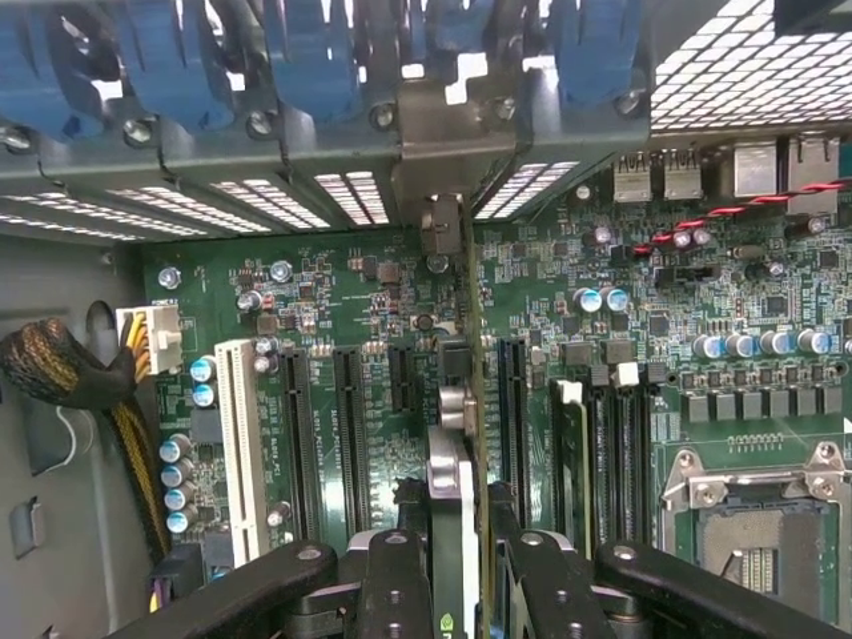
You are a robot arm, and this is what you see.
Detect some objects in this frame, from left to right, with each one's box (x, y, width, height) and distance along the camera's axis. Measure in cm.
white power connector: [116, 305, 66, 70]; 18.3 cm
green motherboard: [144, 189, 708, 439]; 19.9 cm
silver cylindrical capacitor: [158, 434, 34, 29]; 19.5 cm
silver cylindrical capacitor: [160, 458, 34, 31]; 19.5 cm
silver cylindrical capacitor: [164, 482, 33, 29]; 19.5 cm
silver cylindrical capacitor: [166, 505, 32, 29]; 19.6 cm
silver cylindrical capacitor: [189, 355, 27, 28]; 19.1 cm
white PCI slot: [214, 339, 56, 228]; 18.8 cm
silver cylindrical capacitor: [236, 290, 28, 23]; 19.1 cm
silver cylindrical capacitor: [268, 502, 24, 27]; 19.7 cm
black PCI slot: [281, 350, 40, 189]; 19.5 cm
black PCI slot: [333, 346, 38, 190]; 19.7 cm
black PCI slot: [389, 345, 29, 68]; 19.6 cm
black PCI slot: [498, 338, 33, 189]; 19.6 cm
silver cylindrical capacitor: [572, 288, 31, 25]; 19.4 cm
silver cylindrical capacitor: [599, 286, 29, 27]; 19.5 cm
silver cylindrical capacitor: [692, 335, 32, 24]; 19.8 cm
silver cylindrical capacitor: [726, 334, 29, 24]; 19.6 cm
silver cylindrical capacitor: [759, 331, 36, 24]; 19.6 cm
silver cylindrical capacitor: [796, 329, 35, 25]; 19.6 cm

